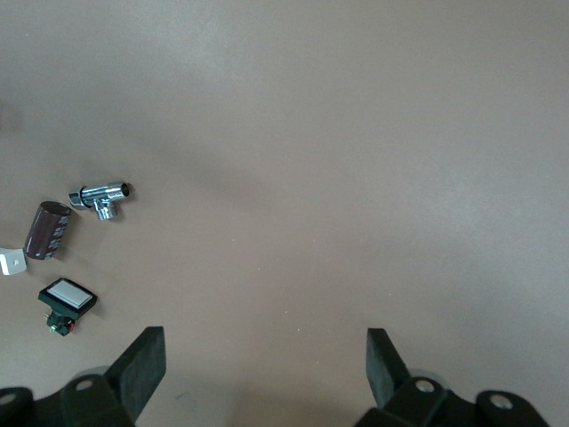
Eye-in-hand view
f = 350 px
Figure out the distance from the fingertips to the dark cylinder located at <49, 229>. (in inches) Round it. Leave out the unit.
13

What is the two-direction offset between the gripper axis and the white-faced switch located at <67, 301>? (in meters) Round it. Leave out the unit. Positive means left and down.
+0.24, +0.05

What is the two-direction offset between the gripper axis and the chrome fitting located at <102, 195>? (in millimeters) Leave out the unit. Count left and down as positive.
+184, -68

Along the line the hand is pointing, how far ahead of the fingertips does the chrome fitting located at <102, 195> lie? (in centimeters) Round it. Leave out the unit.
20

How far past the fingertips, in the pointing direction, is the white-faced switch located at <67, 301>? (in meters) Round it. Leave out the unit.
0.21

